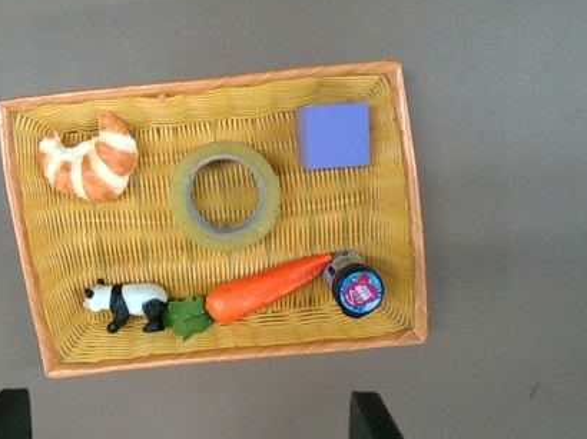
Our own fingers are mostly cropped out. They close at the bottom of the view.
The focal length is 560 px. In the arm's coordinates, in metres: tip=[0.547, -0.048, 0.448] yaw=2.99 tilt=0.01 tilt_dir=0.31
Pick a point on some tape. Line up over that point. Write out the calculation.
Tape: at (215, 238)
Spot straight below the gripper: (219, 239)
Error right in the image ≈ -0.004 m
Error up in the image ≈ 0.001 m
Image right, in the arm's axes = (cos(yaw), sin(yaw)) = (cos(2.99), sin(2.99)) = (-0.989, 0.151)
Image up, in the arm's axes = (-sin(yaw), cos(yaw)) = (-0.151, -0.989)
Move = error right · image right + error up · image up = -0.004 · (-0.989, 0.151) + 0.001 · (-0.151, -0.989) = (0.004, -0.002) m
New position = tip + move = (0.547, -0.048) + (0.004, -0.002) = (0.551, -0.050) m
Length of the move = √(0.004² + (-0.002)²) = 0.004 m
Already lined up (within 0.02 m)? 0.004 < 0.02, so yes
